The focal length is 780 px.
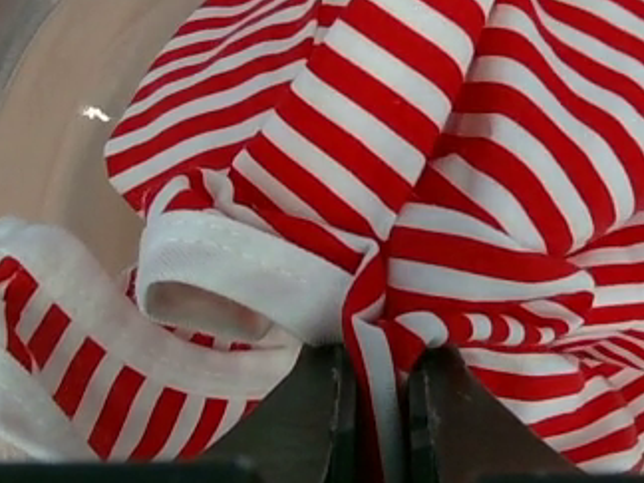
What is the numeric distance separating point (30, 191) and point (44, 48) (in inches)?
2.98

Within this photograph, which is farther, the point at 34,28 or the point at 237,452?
the point at 34,28

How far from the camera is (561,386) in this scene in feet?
0.417

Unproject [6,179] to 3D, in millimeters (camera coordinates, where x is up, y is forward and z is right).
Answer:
(29, 380, -147)

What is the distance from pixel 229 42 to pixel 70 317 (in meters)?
0.058

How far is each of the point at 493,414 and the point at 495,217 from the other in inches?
1.70

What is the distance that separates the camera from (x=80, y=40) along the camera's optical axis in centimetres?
39.8

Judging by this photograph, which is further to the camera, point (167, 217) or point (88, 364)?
point (88, 364)

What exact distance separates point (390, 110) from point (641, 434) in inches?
2.90

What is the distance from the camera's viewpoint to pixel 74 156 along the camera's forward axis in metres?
0.434

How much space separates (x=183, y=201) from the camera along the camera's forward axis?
4.99 inches

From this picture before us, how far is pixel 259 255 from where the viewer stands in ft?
0.391

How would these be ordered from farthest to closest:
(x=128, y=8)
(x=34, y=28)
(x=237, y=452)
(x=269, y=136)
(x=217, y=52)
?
(x=128, y=8)
(x=34, y=28)
(x=217, y=52)
(x=269, y=136)
(x=237, y=452)

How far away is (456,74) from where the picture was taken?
0.403 ft

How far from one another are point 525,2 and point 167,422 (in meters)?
0.099

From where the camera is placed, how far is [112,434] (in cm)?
14.3

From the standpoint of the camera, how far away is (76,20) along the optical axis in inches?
15.15

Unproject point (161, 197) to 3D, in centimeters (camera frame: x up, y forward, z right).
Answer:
(0.7, 13.1, -2.6)

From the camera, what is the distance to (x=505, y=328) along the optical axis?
0.124 meters

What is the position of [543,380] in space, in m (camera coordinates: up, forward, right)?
(-0.023, 0.126, 0.037)

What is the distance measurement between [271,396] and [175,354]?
0.052 m

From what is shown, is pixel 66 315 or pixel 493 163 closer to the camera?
pixel 493 163

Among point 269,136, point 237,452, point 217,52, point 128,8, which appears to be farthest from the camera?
point 128,8
